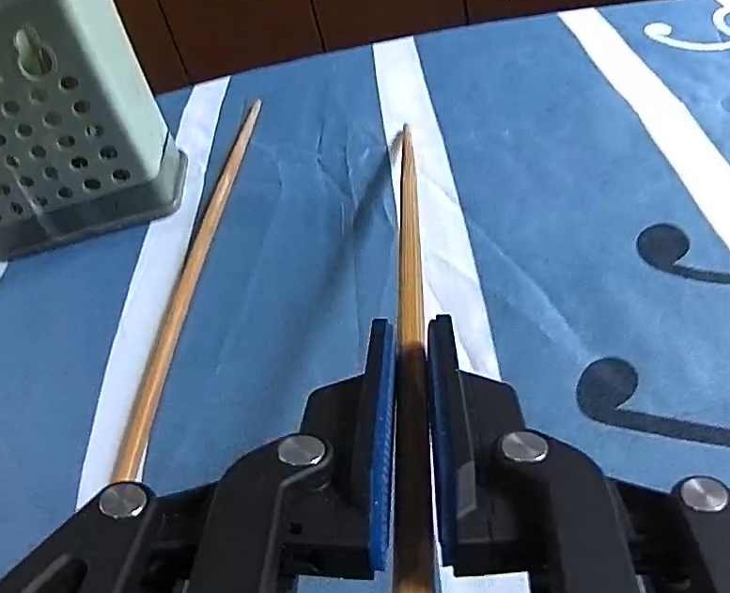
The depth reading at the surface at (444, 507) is 7 cm.
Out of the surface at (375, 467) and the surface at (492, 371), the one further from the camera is the surface at (492, 371).
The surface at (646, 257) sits 21 cm from the camera.
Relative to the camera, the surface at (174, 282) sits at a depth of 26 cm.
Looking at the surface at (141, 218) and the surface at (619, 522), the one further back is the surface at (141, 218).
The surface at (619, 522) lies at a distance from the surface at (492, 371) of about 13 cm.
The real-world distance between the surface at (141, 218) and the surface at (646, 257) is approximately 24 cm.
